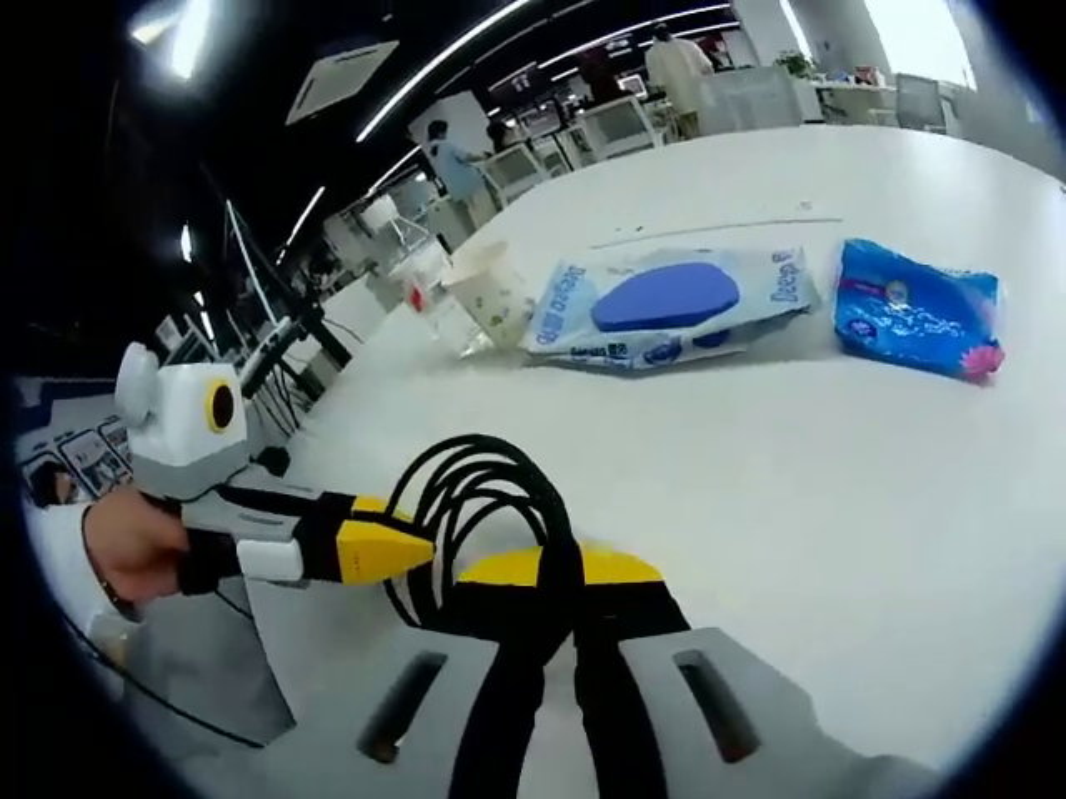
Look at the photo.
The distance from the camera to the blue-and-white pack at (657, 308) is 8.9 inches.
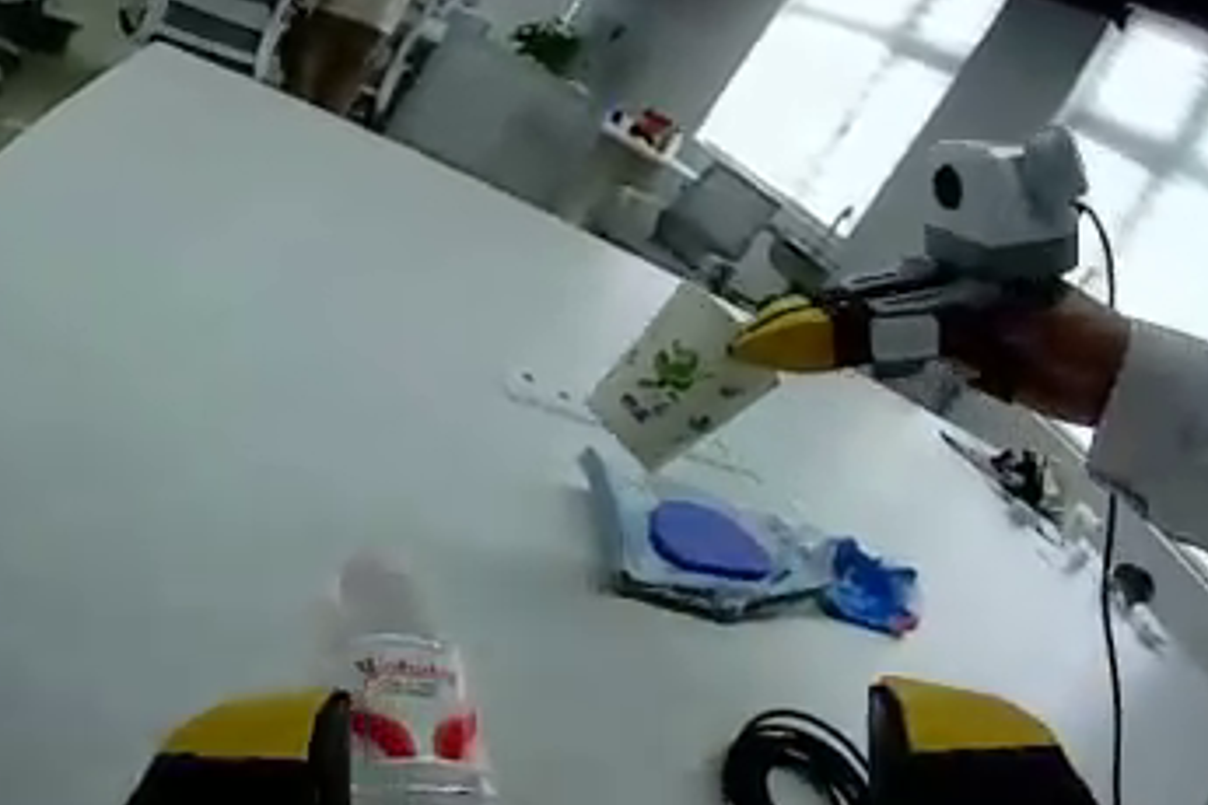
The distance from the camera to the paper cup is 14.3 inches.
